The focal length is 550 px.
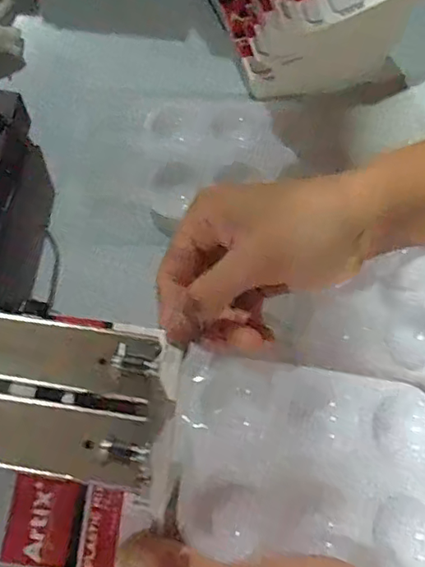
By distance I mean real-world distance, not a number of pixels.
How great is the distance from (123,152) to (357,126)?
16.7 cm

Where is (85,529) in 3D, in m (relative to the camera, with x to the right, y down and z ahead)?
(-0.054, 0.100, 0.245)

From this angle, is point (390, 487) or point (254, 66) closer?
point (390, 487)

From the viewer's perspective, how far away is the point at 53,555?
0.239 metres

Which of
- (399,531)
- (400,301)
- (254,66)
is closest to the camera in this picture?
(399,531)

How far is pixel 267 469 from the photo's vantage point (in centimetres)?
26.5

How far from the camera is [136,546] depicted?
9.64 inches

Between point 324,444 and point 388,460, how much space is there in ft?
0.099

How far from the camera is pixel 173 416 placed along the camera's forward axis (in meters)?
0.259

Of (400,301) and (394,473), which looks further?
(400,301)

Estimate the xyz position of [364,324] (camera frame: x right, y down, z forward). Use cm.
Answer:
(8.2, 1.9, 31.7)

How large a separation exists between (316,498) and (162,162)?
0.211 meters

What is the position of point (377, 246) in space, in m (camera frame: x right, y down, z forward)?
(0.081, -0.021, 0.281)

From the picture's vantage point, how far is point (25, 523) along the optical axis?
240 millimetres

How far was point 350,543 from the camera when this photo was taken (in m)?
0.266

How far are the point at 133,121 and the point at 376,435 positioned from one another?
0.778ft

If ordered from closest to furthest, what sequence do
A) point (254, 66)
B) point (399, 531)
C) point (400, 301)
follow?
point (399, 531)
point (400, 301)
point (254, 66)

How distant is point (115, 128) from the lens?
360 mm

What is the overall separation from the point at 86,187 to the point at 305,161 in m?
0.147

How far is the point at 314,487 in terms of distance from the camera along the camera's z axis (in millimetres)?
268

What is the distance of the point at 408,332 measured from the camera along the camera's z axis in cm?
32.1

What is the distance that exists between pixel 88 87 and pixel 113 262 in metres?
0.132

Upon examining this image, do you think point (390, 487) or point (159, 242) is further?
point (159, 242)
